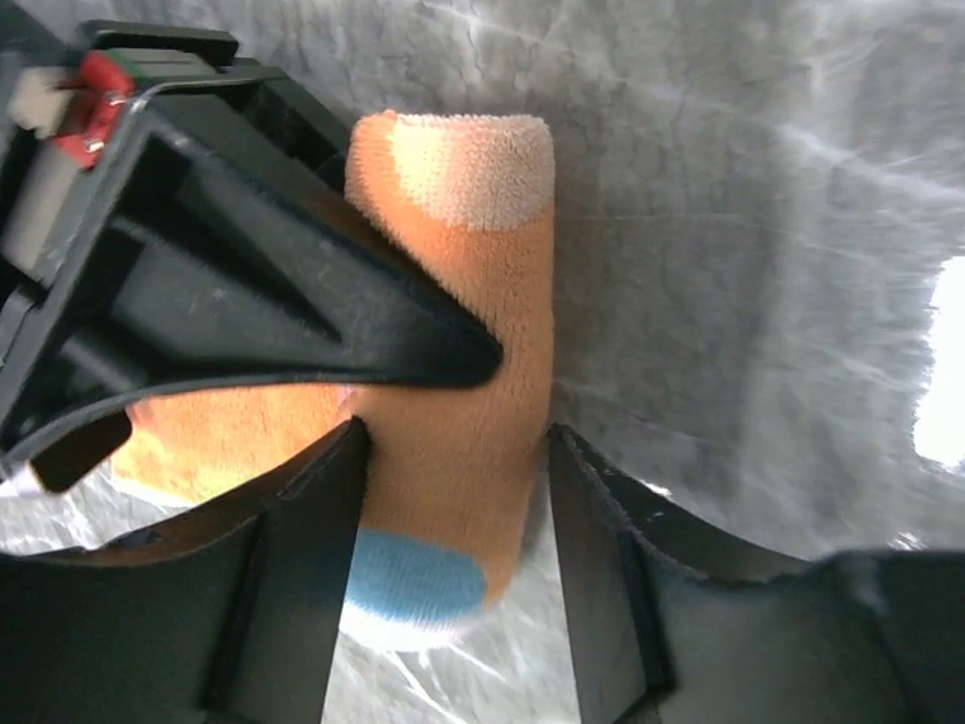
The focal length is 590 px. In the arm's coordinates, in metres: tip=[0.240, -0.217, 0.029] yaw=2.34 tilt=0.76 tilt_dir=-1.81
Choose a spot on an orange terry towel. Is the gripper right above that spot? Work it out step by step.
Orange terry towel: pixel (457, 189)
Spot straight below the gripper: (457, 436)
Offset right in the image ≈ 0.010 m
Offset up in the image ≈ 0.058 m
Image right, in the arm's axes = (cos(yaw), sin(yaw)) = (cos(2.34), sin(2.34)) = (-0.696, 0.718)
Image up, in the arm's axes = (-sin(yaw), cos(yaw)) = (-0.718, -0.696)
Move = offset right * image right + offset up * image up = 0.010 * (-0.696, 0.718) + 0.058 * (-0.718, -0.696) = (-0.049, -0.033) m
New position = tip + move = (0.240, -0.217) + (-0.049, -0.033) = (0.191, -0.250) m
Distance to move = sqrt((-0.049)^2 + (-0.033)^2) = 0.059 m
Lined up (within 0.02 m)? 0.059 >= 0.02, so no
